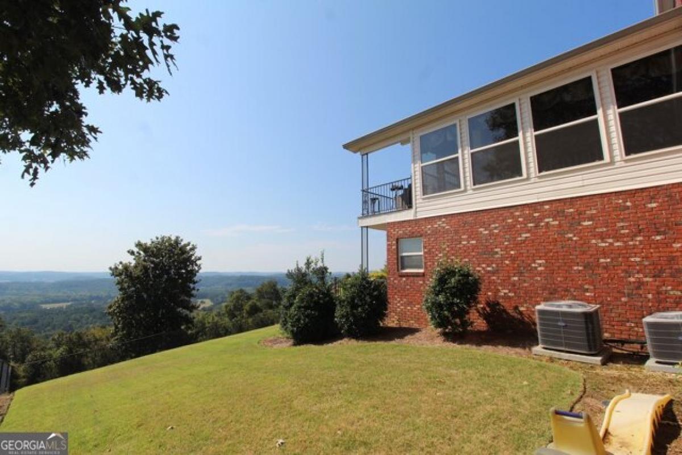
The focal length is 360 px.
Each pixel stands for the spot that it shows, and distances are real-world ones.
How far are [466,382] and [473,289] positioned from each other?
10.8 feet

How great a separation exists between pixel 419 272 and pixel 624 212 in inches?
195

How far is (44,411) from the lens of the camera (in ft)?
25.6

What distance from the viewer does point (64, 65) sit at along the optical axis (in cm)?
236

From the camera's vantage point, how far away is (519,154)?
834 centimetres

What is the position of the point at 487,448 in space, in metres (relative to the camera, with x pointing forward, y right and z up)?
(3.36, 1.39, -2.09)

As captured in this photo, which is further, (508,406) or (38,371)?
(38,371)

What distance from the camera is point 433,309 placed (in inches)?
326

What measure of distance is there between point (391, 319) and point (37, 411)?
29.3ft

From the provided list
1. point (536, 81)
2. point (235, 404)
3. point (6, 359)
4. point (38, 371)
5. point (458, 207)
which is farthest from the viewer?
point (6, 359)

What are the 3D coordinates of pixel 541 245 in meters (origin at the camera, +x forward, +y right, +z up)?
(7.69, 4.34, -0.40)

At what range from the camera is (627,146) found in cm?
675

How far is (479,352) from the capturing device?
6.94 metres

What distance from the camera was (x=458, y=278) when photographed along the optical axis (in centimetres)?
809

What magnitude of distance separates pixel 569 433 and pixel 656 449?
0.89m

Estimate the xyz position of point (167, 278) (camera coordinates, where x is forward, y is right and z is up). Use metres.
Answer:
(33.56, -16.35, -4.81)

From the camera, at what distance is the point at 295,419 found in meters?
4.49

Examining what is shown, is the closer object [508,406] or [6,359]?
[508,406]

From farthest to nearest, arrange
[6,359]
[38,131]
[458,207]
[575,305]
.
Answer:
[6,359] > [458,207] > [575,305] > [38,131]

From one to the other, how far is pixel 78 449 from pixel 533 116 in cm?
1022

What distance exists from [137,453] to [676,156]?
9.30 metres

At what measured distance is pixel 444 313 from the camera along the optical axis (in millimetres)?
8070

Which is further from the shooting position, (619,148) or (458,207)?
(458,207)
